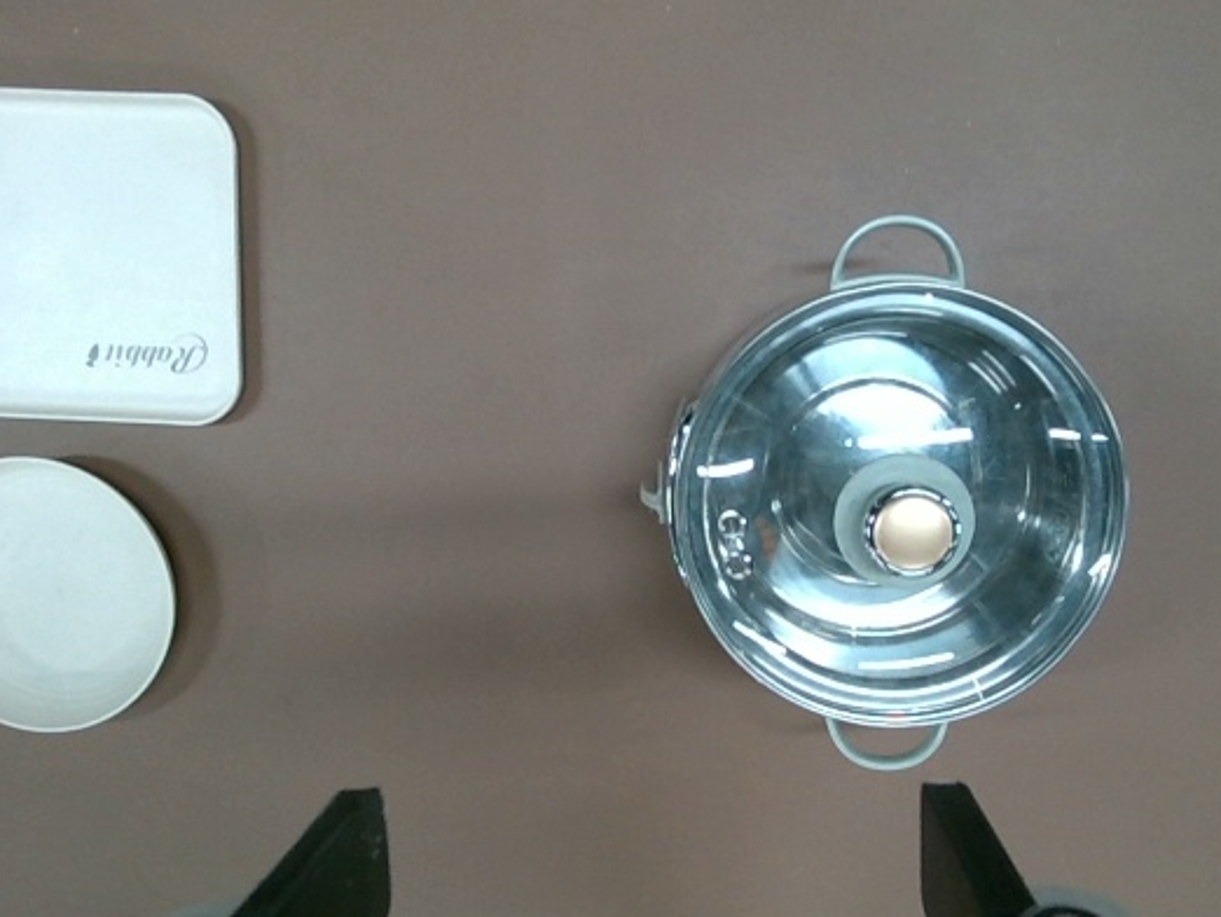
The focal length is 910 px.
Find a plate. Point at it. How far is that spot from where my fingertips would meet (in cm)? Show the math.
Where the fingertips would meet: pixel (654, 801), depth ≈ 16.4 cm
Plate: pixel (66, 578), depth ≈ 65.1 cm
Ahead = object depth − fingertip depth = 65.1 − 16.4 = 48.7 cm
Right of the fingertips ≈ -46.0 cm
Down from the fingertips ≈ 1.8 cm
Total distance = √(ahead² + right² + down²) = √(48.7² + (-46.0)² + 1.8²) = 67.0 cm
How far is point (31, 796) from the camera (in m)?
0.679
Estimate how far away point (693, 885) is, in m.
0.659
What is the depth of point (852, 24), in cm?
58.1
